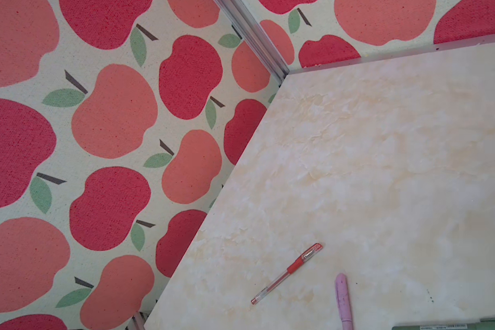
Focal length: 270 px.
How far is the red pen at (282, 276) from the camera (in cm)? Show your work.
True size ≈ 15.1 cm
Endpoints: (251, 303), (320, 244)
Size in pixels = √((320 − 251)² + (303 − 244)²) = 91 px
Distance from the camera = focal length × true size ÷ size in pixels = 270 × 15.1 ÷ 91 = 44.8 cm
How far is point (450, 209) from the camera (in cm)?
33.1
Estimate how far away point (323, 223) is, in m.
0.443
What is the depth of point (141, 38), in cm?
57.2
